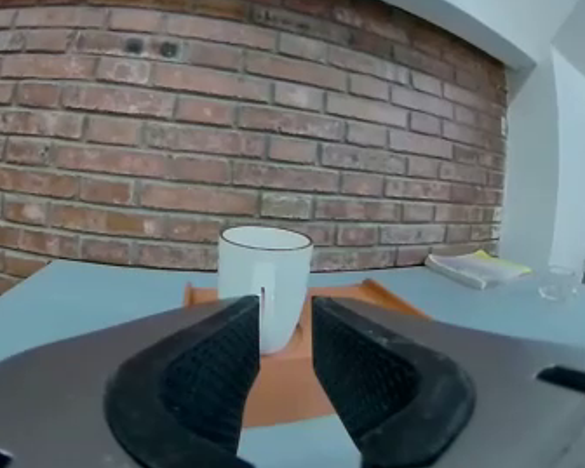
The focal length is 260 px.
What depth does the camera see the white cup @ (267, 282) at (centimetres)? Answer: That's 18.4 cm.
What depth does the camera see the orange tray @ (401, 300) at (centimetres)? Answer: That's 29.8 cm.
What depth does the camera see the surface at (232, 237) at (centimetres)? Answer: That's 21.6 cm.
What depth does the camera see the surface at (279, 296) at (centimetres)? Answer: That's 19.1 cm.
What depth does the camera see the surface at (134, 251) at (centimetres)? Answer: That's 47.0 cm.
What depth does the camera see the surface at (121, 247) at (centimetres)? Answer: That's 46.0 cm.
